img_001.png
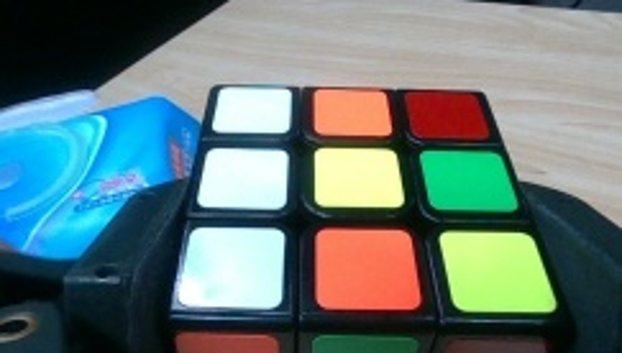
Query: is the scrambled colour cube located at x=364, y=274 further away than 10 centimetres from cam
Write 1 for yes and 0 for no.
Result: 0
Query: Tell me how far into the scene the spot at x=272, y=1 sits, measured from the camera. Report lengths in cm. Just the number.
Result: 60.6
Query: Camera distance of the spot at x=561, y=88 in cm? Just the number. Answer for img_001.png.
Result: 37.0
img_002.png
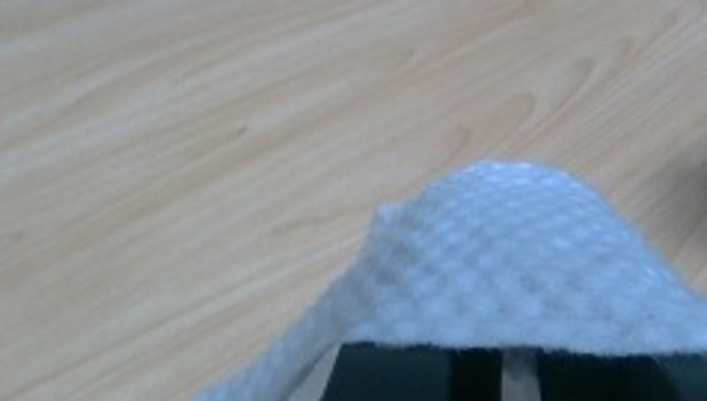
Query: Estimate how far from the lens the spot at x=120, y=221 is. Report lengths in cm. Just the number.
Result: 24.9
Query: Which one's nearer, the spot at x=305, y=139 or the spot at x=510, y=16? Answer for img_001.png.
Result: spot at x=305, y=139
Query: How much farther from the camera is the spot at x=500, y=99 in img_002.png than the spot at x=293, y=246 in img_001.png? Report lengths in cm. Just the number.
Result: 21.3
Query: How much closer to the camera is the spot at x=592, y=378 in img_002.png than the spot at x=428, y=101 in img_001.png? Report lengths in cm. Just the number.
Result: 4.6
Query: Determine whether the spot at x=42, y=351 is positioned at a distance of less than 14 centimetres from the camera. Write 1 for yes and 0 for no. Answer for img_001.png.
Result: 1
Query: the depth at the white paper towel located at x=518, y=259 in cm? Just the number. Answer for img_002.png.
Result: 8.2
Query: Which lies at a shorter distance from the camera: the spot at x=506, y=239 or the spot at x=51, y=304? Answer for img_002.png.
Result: spot at x=506, y=239
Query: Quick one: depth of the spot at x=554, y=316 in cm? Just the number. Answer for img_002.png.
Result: 7.3
